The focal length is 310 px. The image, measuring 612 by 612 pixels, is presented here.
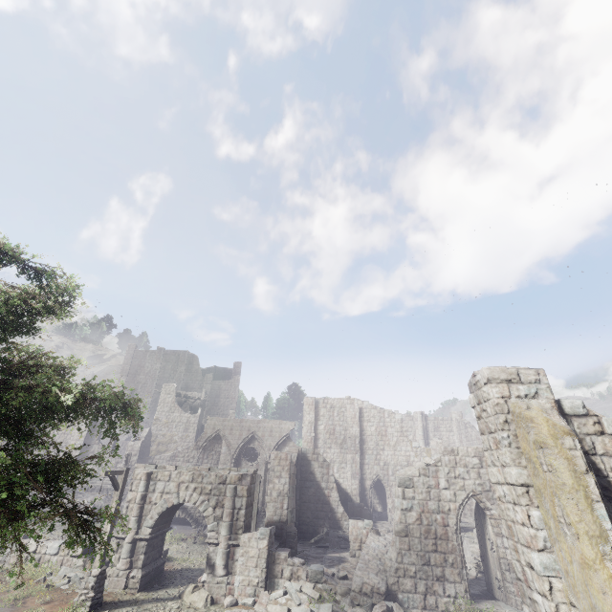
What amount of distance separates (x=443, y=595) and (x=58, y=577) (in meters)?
16.8

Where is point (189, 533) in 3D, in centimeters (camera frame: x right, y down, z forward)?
(-912, 1784, 2403)

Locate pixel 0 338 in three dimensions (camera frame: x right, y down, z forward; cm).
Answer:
(-559, 60, 560)

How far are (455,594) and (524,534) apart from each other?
31.9 feet

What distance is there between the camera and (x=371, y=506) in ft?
101

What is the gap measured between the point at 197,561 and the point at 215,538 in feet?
20.8

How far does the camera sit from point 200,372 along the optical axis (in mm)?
56625

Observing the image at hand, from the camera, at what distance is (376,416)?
34656 millimetres

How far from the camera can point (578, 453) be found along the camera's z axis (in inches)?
231

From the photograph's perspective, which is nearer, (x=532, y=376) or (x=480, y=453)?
(x=532, y=376)

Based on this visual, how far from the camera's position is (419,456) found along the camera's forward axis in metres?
32.3

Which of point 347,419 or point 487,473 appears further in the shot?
point 347,419

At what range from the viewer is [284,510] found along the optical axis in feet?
60.4

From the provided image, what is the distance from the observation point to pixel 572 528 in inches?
210

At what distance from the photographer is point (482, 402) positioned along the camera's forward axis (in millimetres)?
7871

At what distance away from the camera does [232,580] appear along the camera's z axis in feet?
44.5

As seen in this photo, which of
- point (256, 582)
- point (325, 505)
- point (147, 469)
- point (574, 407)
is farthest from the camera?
point (325, 505)

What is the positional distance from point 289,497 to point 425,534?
848 cm

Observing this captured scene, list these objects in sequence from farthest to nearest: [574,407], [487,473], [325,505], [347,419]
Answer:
[347,419]
[325,505]
[487,473]
[574,407]

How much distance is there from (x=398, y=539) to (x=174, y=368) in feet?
167

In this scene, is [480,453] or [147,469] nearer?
[480,453]

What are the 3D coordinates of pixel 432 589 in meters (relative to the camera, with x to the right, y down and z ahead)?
(5.26, 11.78, 12.71)

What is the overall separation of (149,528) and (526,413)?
16859mm
